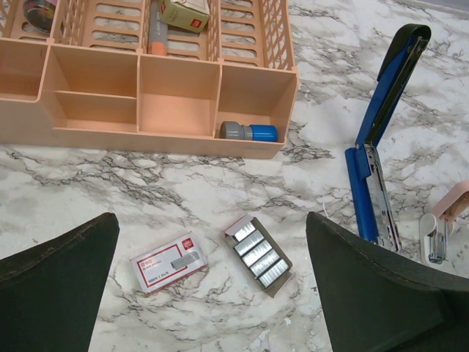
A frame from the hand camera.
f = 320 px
Is the stapler at pixel column 410, row 42 less than 20 cm away from the gripper tips or not?
[1] Yes
[2] No
Answer:
[2]
Is the red-and-white box at pixel column 176, row 259 less than 37 cm from where the fingers end?
[1] No
[2] Yes
Answer:
[2]
Is the pink clip at pixel column 464, row 193 within a radius of 10 cm around the gripper fingertips?
[1] Yes
[2] No
Answer:
[2]
Suppose you drive the end effector forward by 10 cm. Would you still come up short of the organizer at pixel column 21, row 106?
[1] Yes
[2] No
Answer:
[1]
Where's the organizer at pixel column 21, row 106 relative to the claw, left or right?
[1] right
[2] left
Answer:
[2]
